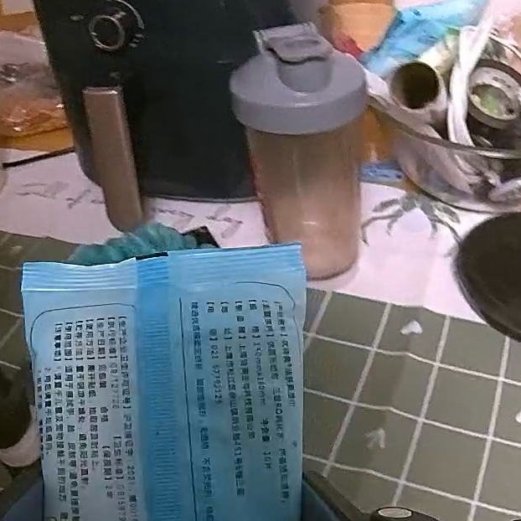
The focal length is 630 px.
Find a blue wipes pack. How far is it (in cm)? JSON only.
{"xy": [174, 422], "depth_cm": 13.3}
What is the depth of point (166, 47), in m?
0.445
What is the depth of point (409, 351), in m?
0.405
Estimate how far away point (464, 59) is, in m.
0.375
